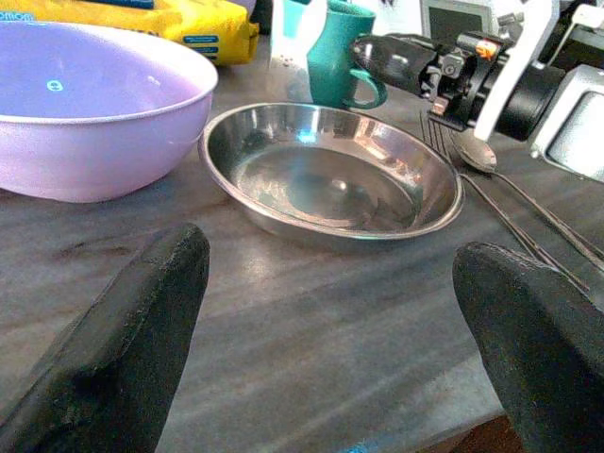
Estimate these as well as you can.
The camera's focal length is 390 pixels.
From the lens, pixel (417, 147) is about 10.6 in away.
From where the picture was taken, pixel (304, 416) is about 5.2 in away.
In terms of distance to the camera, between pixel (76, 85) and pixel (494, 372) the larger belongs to pixel (76, 85).
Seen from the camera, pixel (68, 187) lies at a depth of 6.5 in.
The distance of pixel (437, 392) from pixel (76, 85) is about 10.1 in.
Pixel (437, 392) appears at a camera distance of 5.9 in.
